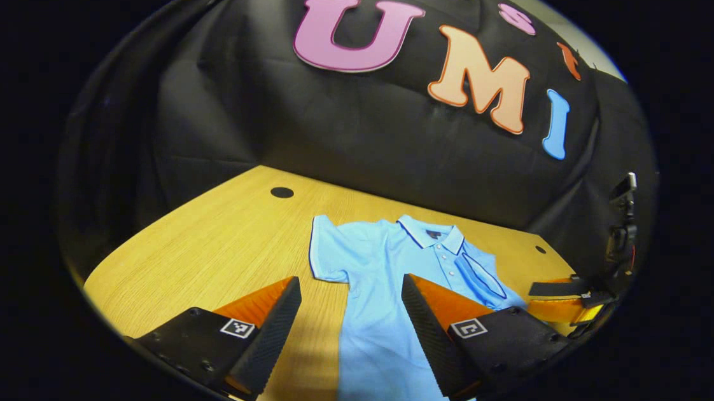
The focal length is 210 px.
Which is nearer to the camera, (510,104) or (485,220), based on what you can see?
(510,104)

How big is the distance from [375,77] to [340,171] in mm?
296

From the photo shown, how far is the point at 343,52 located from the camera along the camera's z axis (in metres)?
0.374

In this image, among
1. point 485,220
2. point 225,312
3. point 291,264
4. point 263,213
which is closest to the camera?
point 225,312

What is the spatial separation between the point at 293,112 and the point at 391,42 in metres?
0.332

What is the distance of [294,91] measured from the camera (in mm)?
436

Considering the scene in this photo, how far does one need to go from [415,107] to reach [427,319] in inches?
19.70

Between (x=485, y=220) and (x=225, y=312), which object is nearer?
(x=225, y=312)

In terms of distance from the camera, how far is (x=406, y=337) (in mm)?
178

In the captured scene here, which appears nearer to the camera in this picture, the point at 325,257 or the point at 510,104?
the point at 325,257

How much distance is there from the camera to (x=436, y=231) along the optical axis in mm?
441

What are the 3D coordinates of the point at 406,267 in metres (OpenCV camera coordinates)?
(0.080, 0.124, 0.307)

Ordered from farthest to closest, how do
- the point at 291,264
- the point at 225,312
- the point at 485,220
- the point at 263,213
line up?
the point at 485,220 → the point at 263,213 → the point at 291,264 → the point at 225,312

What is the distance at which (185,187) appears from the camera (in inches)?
20.63

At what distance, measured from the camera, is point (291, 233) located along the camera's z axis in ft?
1.058

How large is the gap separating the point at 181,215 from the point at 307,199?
0.280 meters

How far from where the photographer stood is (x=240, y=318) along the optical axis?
74 millimetres

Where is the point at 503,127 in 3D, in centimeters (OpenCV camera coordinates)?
(41.9, -23.3, 43.7)

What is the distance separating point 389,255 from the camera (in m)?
0.331

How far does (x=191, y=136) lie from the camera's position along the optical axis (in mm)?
451

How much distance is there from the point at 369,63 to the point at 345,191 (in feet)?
1.288

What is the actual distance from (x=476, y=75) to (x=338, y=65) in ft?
1.200

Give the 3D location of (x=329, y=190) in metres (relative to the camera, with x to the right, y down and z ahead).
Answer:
(-0.073, -0.028, 0.533)
